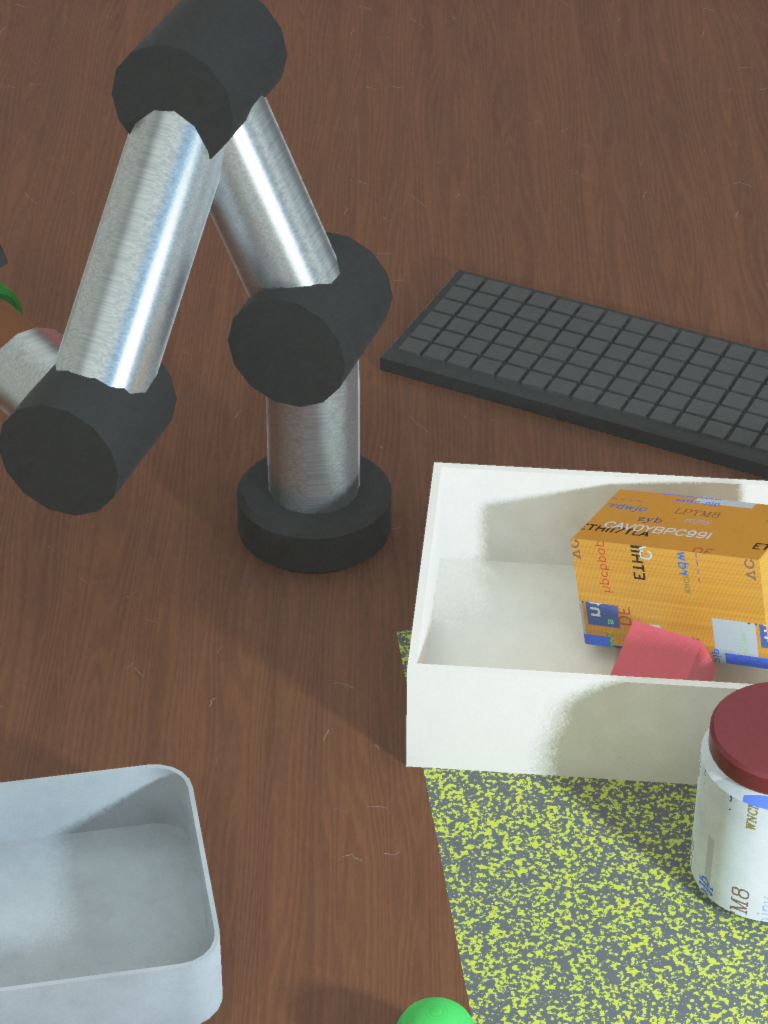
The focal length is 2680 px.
I need to know if the spot at pixel (100,234) is closer than 0.7 m to the camera. (Y/N) N
The keyboard at pixel (592,369) is less than 1 m from camera, true? (Y/N) N
From the keyboard at pixel (592,369), how far is the spot at pixel (212,228)? Answer in a sentence. Measured in 3D, the distance from the keyboard at pixel (592,369) to the spot at pixel (212,228) is 0.35 m.
Is the spot at pixel (212,228) nearer the camera than the spot at pixel (386,887), or is it the reverse? Answer in a sentence. Between the spot at pixel (212,228) and the spot at pixel (386,887), the one closer to the camera is the spot at pixel (386,887).
whether the spot at pixel (25,990) is farther from the viewer than the spot at pixel (593,80)
(Y/N) N
